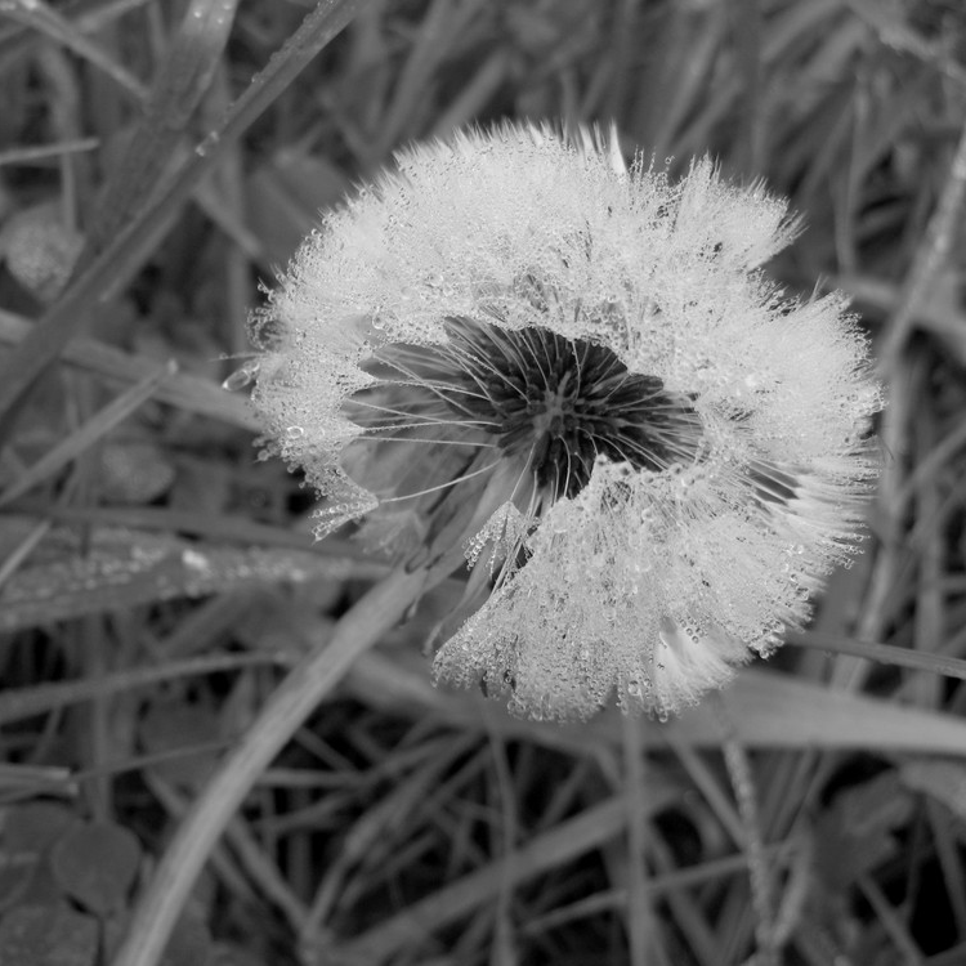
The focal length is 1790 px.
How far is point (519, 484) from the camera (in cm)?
11.2
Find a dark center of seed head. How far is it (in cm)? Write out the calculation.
Pixel: (567, 405)
Opposite edges: (448, 353), (693, 451)
Size in pixels = √((693 - 448)² + (451 - 353)²) = 264 px
Real size ≈ 1.7 cm
Depth = focal length × real size / size in pixels = 1790 × 1.7 / 264 = 11.5 cm
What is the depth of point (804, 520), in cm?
11.1
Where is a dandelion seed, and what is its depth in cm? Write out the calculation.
Pixel: (577, 410)
Opposite edges: (330, 214), (809, 595)
Size in pixels = √((809 - 330)² + (595 - 214)²) = 612 px
Real size ≈ 3.7 cm
Depth = focal length × real size / size in pixels = 1790 × 3.7 / 612 = 10.8 cm
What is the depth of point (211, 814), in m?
0.12
